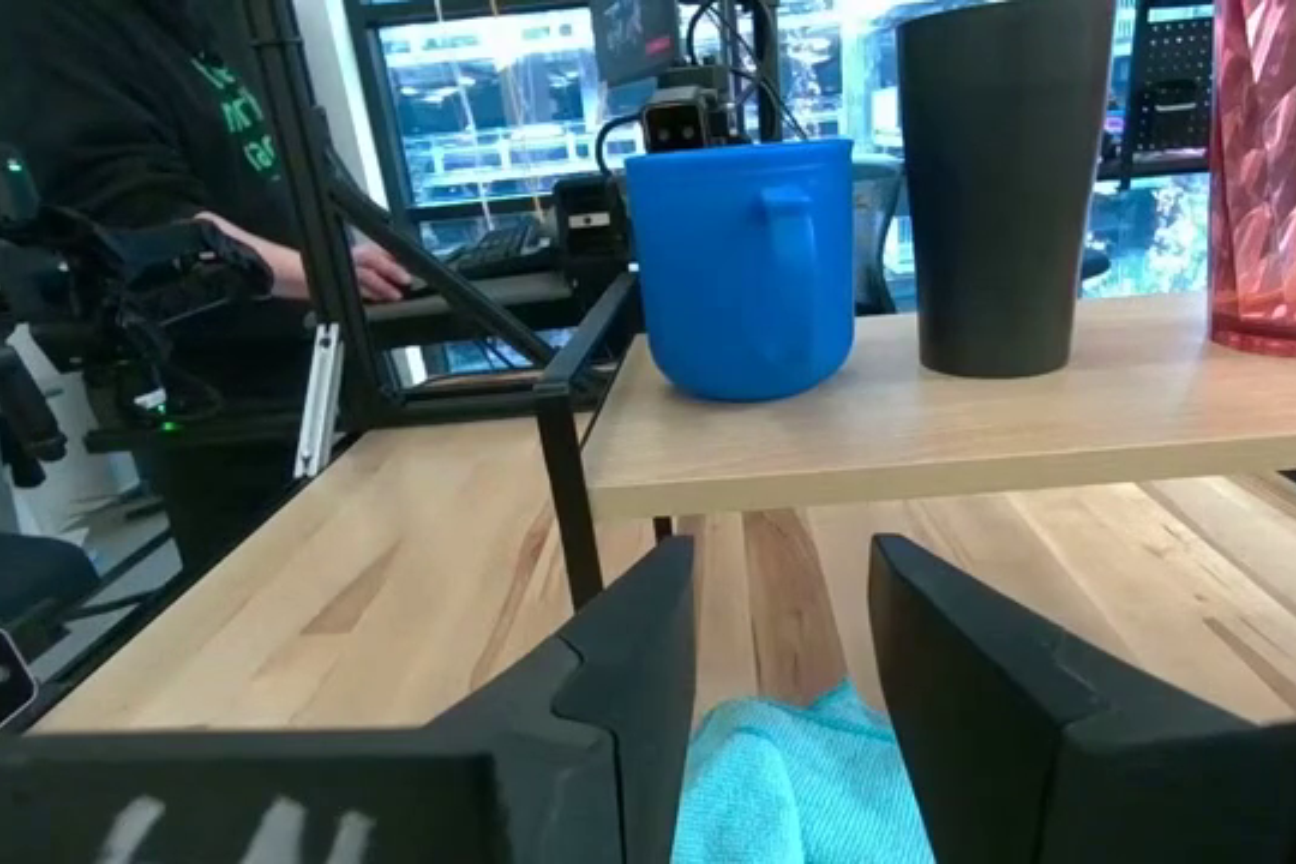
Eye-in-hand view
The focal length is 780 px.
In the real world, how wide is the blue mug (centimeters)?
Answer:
8.0
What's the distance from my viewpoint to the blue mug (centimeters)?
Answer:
25.8
